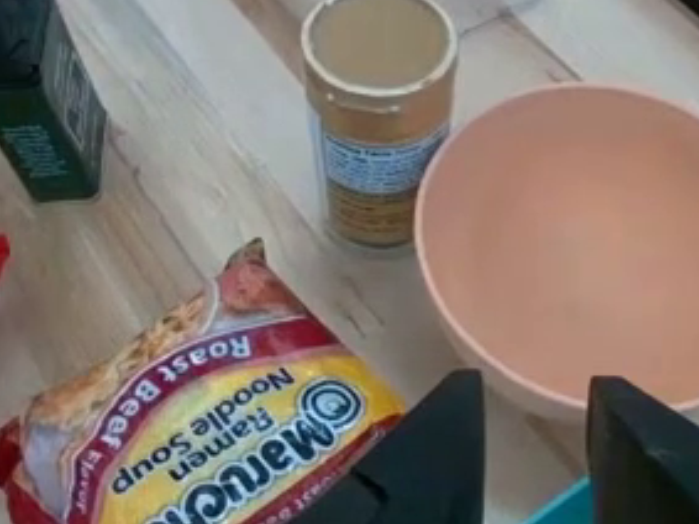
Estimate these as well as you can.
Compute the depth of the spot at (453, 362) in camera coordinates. The range from the camera to the spot at (453, 362) is 351 millimetres.
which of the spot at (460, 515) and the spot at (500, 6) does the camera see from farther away Checking the spot at (460, 515) against the spot at (500, 6), the farther from the camera turns out to be the spot at (500, 6).
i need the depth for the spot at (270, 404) In this image, the depth of the spot at (270, 404) is roughly 288 millimetres.
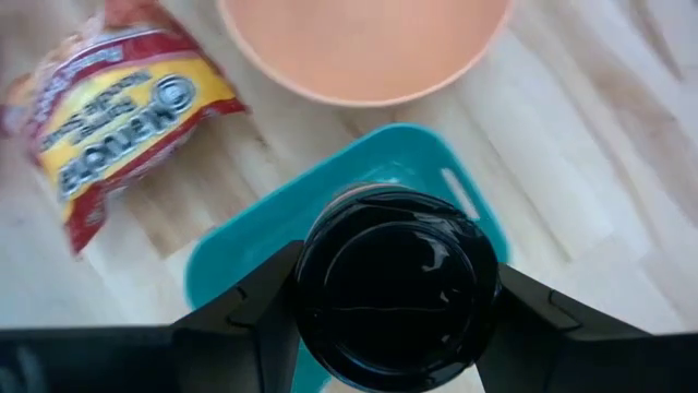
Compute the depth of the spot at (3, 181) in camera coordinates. The range from the camera to the spot at (3, 181) is 244 millimetres.
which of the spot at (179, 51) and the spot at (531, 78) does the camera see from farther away Checking the spot at (179, 51) against the spot at (531, 78), the farther from the camera turns out to be the spot at (531, 78).
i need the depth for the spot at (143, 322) In this image, the depth of the spot at (143, 322) is roughly 240 millimetres.
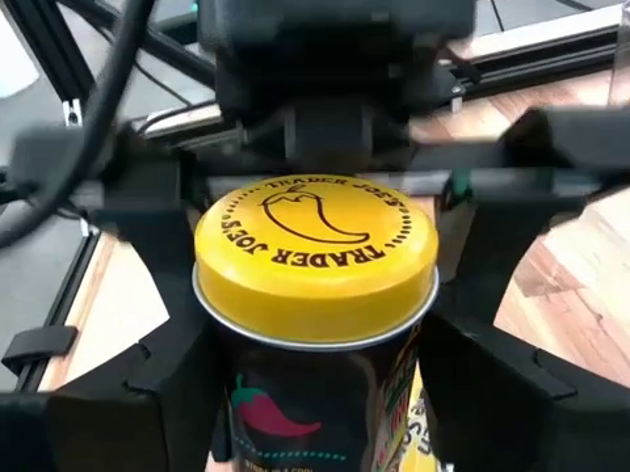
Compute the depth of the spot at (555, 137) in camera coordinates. The range from the camera to the spot at (555, 137) is 110 millimetres.
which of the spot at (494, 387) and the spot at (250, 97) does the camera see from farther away Checking the spot at (494, 387) against the spot at (250, 97), the farther from the camera turns out to be the spot at (250, 97).
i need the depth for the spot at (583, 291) In this image, the depth of the spot at (583, 291) is roughly 301 millimetres.
